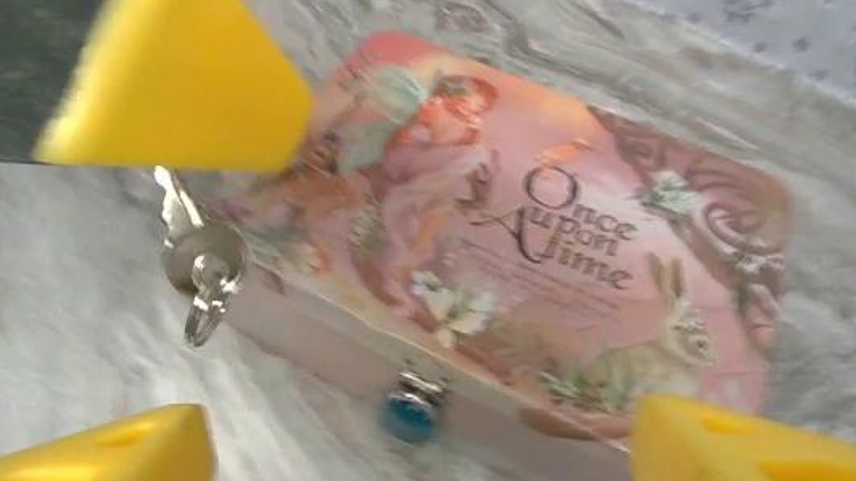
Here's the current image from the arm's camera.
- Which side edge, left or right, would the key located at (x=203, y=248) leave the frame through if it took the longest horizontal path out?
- Right
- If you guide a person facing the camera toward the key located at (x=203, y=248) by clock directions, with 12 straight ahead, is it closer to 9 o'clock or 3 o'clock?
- 3 o'clock
